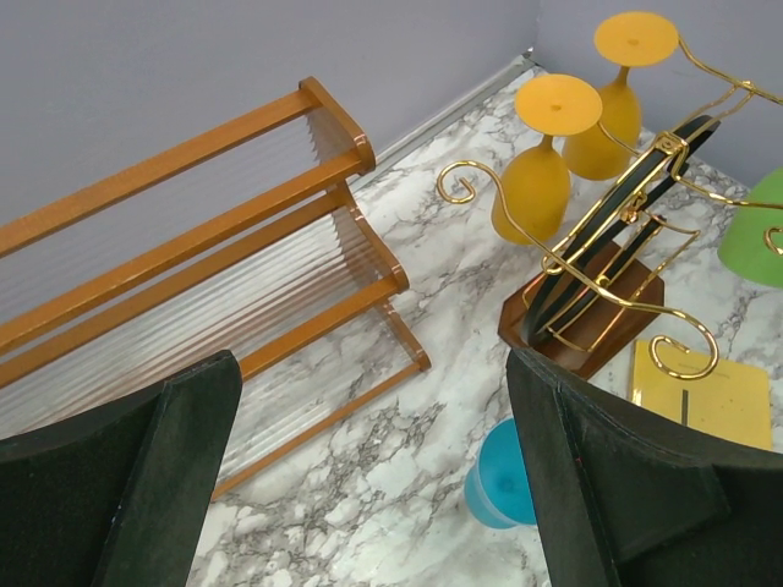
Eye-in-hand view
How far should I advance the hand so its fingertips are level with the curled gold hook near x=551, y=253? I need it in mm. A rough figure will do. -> About 178 mm along the axis.
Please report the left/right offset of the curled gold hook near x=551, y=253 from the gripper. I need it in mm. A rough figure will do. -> My estimate is 127 mm to the right.
